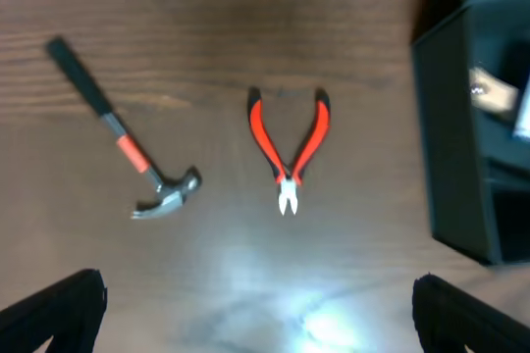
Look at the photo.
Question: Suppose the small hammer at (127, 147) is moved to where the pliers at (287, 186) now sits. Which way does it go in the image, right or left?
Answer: right

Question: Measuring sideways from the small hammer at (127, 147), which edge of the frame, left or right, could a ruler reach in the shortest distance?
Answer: left

